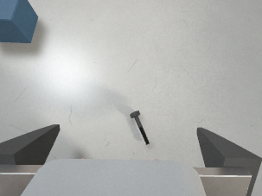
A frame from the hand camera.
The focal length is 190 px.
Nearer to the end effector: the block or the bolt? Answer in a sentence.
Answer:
The bolt is nearer.
